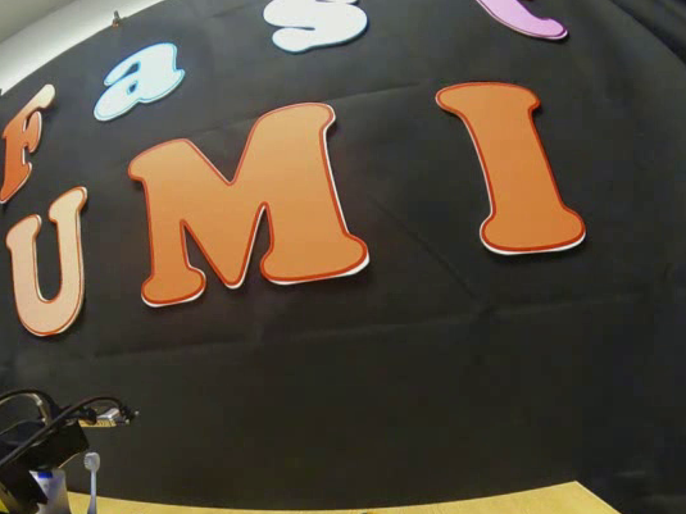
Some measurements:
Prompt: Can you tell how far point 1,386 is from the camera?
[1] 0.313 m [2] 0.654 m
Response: 2

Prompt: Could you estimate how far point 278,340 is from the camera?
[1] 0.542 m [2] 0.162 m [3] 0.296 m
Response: 1

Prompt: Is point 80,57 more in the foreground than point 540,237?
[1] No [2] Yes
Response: 1

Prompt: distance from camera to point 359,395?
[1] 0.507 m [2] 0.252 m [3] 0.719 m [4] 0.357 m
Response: 1

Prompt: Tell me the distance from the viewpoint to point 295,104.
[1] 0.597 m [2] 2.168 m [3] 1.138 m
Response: 1

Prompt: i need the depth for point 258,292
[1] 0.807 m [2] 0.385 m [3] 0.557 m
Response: 3

